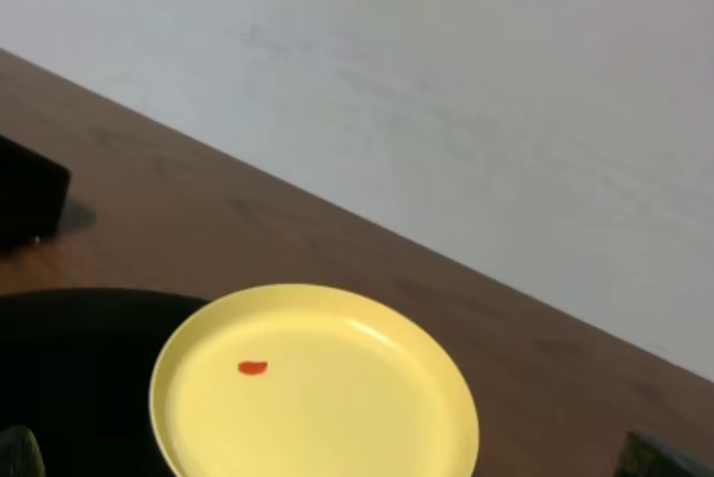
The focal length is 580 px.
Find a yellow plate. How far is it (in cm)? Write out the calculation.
Position in the image: (318, 447)
Edges: (151, 407), (477, 428)
Span in pixels = √((477 − 151)² + (428 − 407)²) = 327 px
Real span ≈ 17.9 cm
Depth = focal length × real span ÷ span in pixels = 580 × 17.9 ÷ 327 = 31.7 cm
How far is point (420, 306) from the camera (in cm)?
51.2
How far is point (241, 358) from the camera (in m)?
0.36
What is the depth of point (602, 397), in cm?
46.7
